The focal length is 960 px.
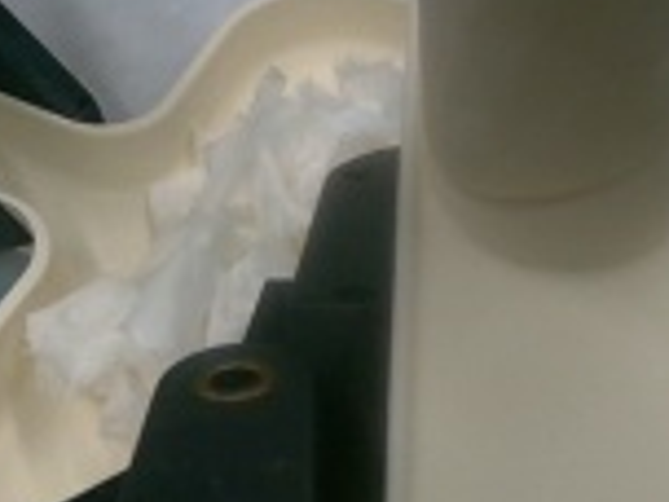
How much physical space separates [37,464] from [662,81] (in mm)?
147

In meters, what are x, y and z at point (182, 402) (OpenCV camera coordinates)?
(-0.011, 0.011, 0.072)

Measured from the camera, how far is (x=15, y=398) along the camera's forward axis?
186 millimetres

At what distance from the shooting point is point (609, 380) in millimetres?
75

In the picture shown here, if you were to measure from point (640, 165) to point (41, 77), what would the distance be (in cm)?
16.4

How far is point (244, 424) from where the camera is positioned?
7.0cm

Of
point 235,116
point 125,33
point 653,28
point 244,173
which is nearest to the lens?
point 653,28

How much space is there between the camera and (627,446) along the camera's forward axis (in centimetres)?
7.1

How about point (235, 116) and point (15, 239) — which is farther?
point (235, 116)

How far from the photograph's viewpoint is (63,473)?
186mm

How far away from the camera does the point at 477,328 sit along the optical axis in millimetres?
80

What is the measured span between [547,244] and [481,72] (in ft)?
0.06

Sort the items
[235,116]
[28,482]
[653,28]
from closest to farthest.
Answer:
[653,28]
[28,482]
[235,116]

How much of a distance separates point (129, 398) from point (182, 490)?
122mm

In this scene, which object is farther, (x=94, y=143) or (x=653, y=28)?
(x=94, y=143)

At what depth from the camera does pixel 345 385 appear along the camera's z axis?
81 mm

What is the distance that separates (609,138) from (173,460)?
0.04 metres

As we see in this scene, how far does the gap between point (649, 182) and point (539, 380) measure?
2.2 cm

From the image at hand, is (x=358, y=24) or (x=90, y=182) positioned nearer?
(x=90, y=182)

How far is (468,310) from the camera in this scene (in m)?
0.08

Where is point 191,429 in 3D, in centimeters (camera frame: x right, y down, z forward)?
(-1.0, 1.2, 6.9)

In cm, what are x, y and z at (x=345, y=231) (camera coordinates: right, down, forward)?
(0.1, -0.2, 9.3)

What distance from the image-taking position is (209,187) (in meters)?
0.22
